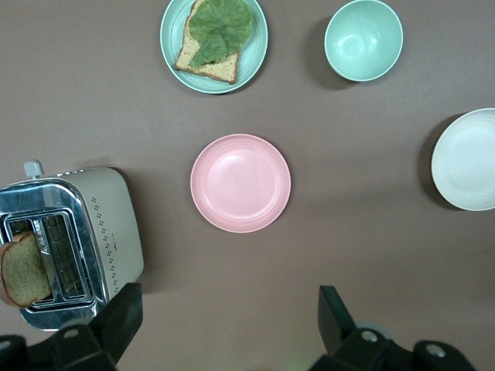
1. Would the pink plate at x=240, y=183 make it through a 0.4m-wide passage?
yes
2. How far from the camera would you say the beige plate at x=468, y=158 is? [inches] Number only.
22.7
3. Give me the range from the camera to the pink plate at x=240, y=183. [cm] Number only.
61.4
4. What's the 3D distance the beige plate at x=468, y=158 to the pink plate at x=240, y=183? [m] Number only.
0.449
